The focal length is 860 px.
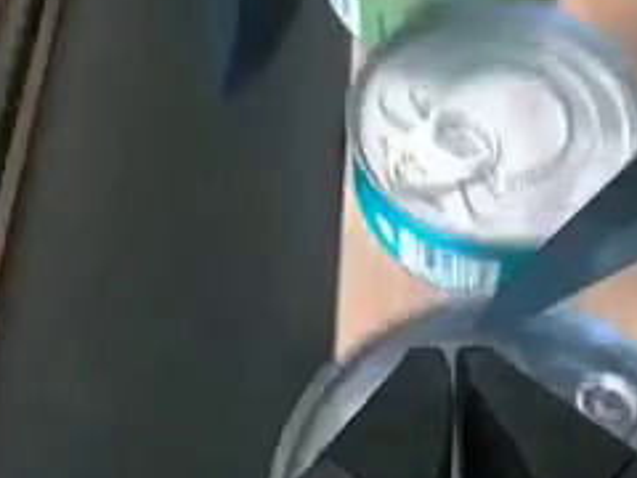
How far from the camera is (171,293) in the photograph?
0.996 feet

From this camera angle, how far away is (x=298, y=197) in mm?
319

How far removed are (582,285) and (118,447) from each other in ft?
0.587

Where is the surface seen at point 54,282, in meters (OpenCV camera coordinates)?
(-0.093, 0.015, 0.310)

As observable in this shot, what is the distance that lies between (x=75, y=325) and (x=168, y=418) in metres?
0.049

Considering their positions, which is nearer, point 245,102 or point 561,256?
point 561,256

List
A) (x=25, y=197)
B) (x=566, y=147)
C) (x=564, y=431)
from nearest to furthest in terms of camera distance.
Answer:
(x=564, y=431)
(x=566, y=147)
(x=25, y=197)

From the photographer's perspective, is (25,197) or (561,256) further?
(25,197)

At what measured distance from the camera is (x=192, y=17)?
1.209 feet

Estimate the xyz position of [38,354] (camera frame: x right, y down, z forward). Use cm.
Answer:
(-9.4, 3.9, 29.6)

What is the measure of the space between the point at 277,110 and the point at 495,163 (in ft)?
0.421

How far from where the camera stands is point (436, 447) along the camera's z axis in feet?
0.249

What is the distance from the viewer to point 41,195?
0.329 metres

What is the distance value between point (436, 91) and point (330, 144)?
8.9cm

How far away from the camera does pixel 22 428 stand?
28.4cm

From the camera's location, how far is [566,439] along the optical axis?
0.076 m

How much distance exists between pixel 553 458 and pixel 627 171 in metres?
0.070

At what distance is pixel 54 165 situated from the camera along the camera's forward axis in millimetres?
336

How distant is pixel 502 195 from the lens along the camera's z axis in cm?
22.7

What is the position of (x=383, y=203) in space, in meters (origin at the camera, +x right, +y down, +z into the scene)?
(0.018, -0.010, 0.231)

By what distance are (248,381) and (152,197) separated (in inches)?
3.26

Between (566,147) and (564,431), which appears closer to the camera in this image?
(564,431)

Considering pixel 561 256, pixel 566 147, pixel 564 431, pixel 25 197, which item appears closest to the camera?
pixel 564 431
